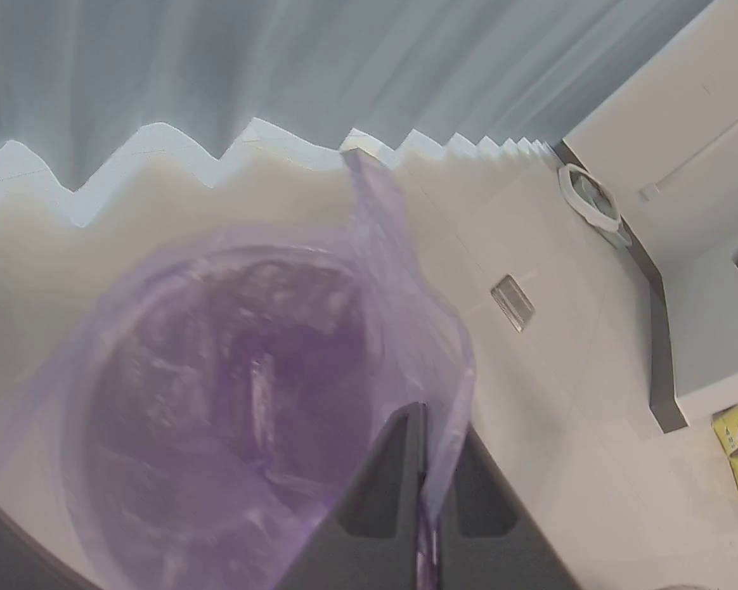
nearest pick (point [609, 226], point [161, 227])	point [161, 227]
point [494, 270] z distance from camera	769 millimeters
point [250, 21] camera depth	262 millimeters
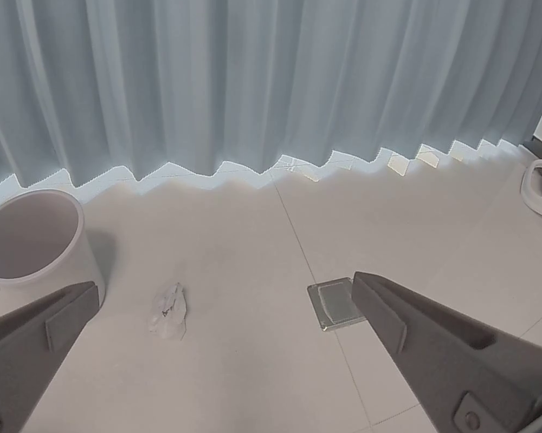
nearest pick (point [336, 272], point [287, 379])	point [287, 379]
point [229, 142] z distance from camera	856 millimeters
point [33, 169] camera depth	698 millimeters
